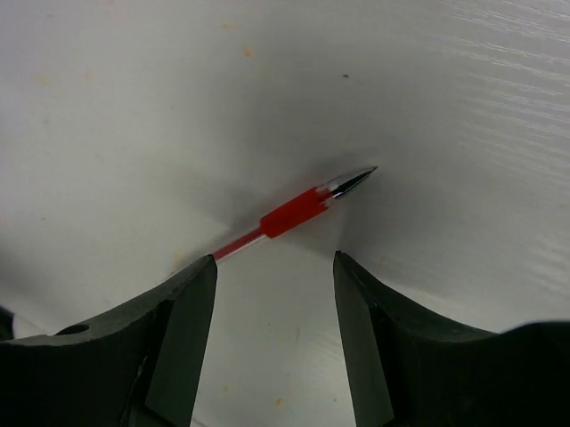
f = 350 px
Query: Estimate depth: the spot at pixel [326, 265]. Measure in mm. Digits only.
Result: 157
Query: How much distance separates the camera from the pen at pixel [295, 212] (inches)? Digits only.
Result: 5.7
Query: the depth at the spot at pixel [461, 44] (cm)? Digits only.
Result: 10.4
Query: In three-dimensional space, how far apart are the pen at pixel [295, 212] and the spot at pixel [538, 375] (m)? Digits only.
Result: 0.114
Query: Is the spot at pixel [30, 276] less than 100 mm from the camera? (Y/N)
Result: N
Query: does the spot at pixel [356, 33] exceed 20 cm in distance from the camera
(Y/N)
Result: N
